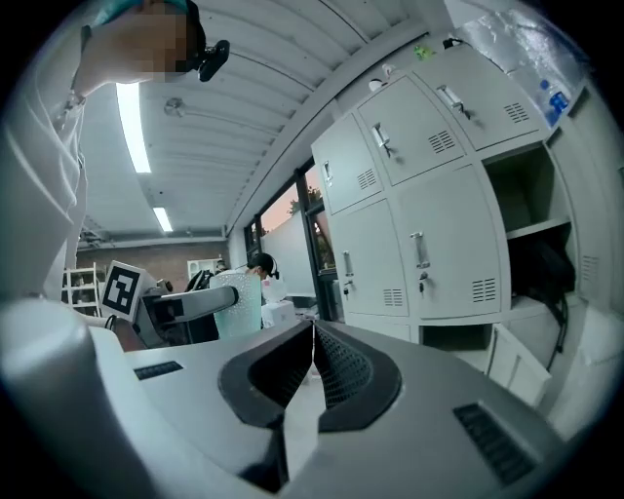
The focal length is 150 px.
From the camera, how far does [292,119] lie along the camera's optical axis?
139.2 centimetres

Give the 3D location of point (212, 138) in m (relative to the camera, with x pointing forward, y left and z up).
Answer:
(1.352, 1.238, 1.364)

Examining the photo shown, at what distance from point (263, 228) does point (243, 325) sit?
3.121m

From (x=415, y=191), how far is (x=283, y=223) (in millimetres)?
2179

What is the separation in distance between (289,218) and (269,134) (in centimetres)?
122.0

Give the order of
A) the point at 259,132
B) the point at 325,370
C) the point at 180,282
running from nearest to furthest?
the point at 325,370
the point at 259,132
the point at 180,282

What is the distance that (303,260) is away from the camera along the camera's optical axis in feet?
6.715

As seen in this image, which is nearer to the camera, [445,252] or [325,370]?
[325,370]

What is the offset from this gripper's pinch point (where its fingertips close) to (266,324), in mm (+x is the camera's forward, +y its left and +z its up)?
(1373, 497, -763)

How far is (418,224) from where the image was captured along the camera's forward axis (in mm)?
398

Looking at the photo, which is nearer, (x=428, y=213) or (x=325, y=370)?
(x=325, y=370)

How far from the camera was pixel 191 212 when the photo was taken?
278.4 centimetres

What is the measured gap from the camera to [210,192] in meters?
2.371

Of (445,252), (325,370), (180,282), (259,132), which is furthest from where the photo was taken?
(180,282)

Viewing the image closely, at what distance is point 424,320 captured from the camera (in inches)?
15.20

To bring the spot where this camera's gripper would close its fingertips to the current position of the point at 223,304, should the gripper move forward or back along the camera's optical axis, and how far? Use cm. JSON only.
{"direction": "forward", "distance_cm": 4.8}

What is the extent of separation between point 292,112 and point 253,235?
282.6 centimetres

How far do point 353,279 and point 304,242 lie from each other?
4.746ft

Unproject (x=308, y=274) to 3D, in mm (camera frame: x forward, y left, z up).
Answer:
(1982, 57, -336)

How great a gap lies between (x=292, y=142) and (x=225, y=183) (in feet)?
4.927

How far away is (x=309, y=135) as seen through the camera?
1428 mm

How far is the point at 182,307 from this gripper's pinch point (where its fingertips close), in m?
0.142

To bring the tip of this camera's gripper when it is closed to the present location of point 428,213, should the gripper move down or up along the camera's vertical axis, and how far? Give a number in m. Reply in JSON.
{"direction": "up", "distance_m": 0.161}

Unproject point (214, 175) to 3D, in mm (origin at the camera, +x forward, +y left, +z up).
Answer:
(2003, 1611, 1205)

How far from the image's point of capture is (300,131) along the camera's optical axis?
1.396 m

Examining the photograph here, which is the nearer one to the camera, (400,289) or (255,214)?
(400,289)

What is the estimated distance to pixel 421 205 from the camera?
0.385m
